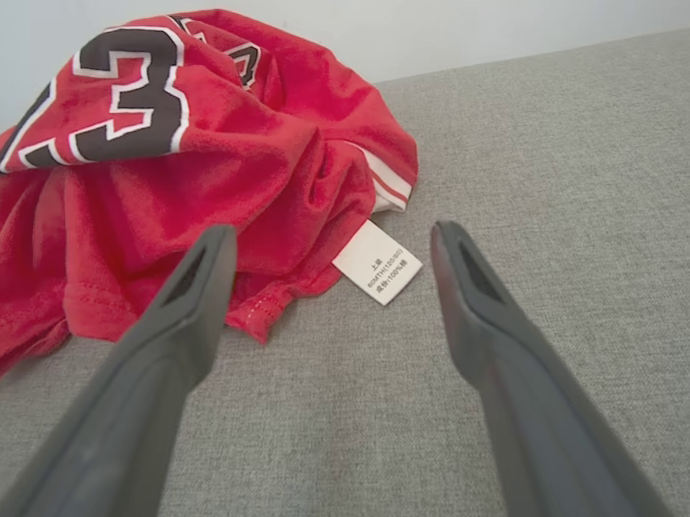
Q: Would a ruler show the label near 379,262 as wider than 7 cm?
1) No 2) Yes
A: 1
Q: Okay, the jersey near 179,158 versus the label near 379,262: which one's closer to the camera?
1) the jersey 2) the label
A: 1
